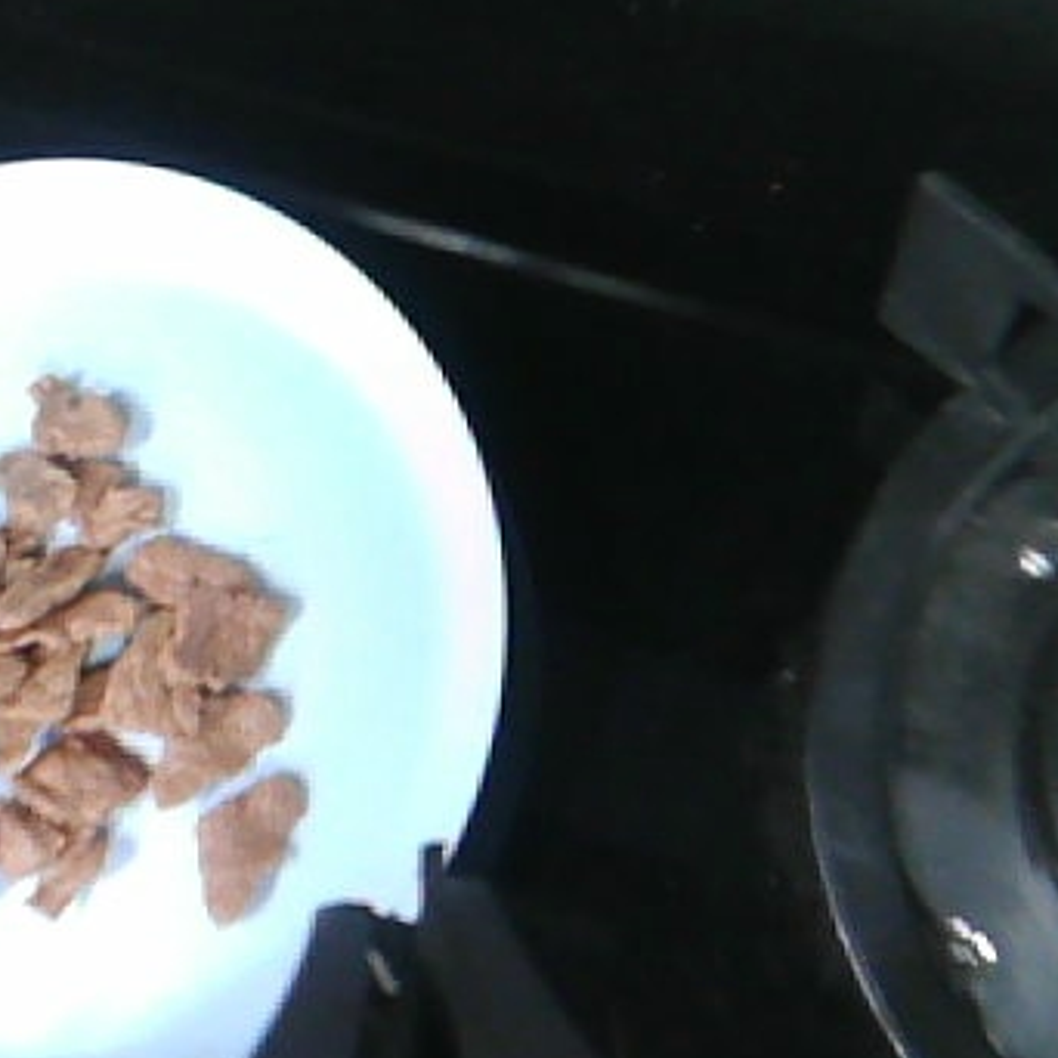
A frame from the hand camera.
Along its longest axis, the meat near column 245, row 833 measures 2.6 cm.
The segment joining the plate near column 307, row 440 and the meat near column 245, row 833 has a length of 7.3 cm.
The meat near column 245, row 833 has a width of 1.6 cm.
